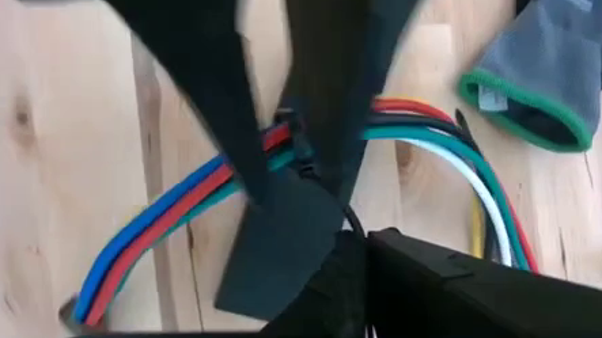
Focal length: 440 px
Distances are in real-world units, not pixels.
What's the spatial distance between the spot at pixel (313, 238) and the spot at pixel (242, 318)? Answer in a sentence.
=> The distance is about 0.053 m.
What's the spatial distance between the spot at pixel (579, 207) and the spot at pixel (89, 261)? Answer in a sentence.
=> The distance is about 0.279 m.
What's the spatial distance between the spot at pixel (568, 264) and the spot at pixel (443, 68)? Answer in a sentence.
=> The distance is about 0.143 m.
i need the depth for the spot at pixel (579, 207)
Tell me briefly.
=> Roughly 0.264 m from the viewpoint.
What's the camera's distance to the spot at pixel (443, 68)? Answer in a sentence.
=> Its depth is about 0.248 m.
